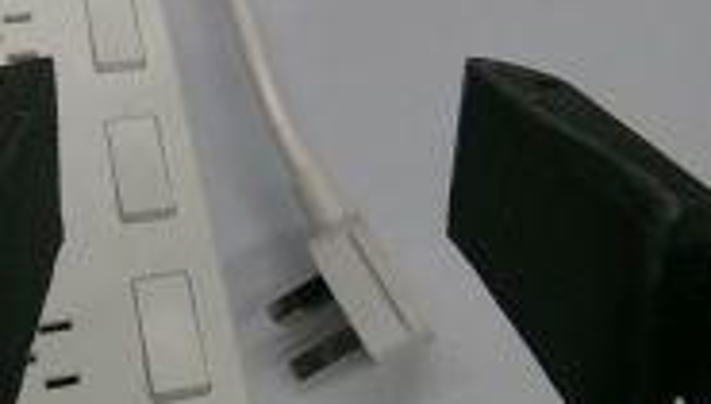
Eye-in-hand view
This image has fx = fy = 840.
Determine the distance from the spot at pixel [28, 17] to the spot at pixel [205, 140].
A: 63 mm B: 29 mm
A
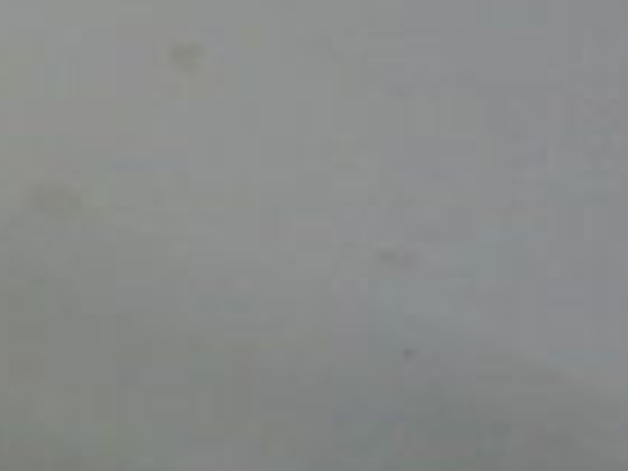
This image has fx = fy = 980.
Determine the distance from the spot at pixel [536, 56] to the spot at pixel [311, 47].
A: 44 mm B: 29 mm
A
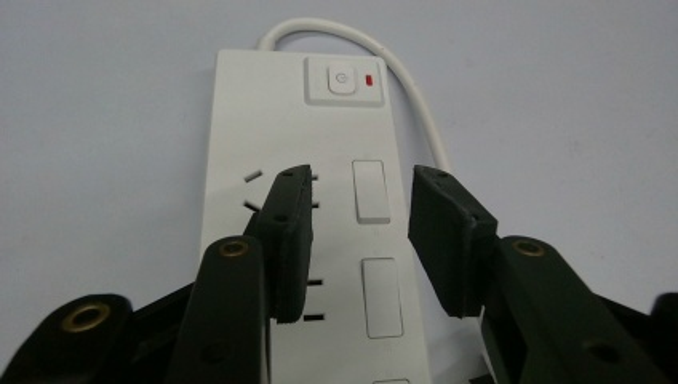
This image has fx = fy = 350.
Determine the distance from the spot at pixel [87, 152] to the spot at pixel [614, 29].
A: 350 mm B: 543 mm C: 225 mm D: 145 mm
A
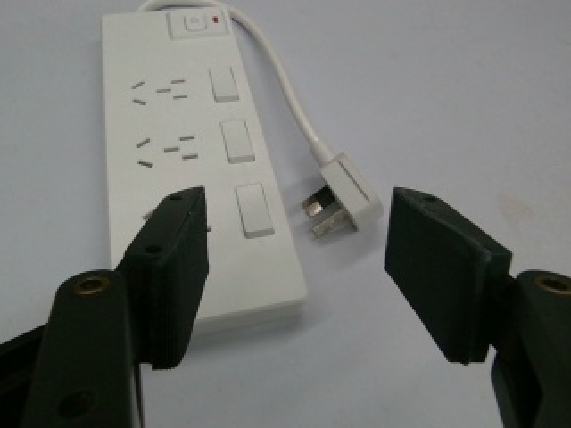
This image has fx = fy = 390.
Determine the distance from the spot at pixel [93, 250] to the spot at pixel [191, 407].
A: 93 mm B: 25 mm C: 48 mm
A
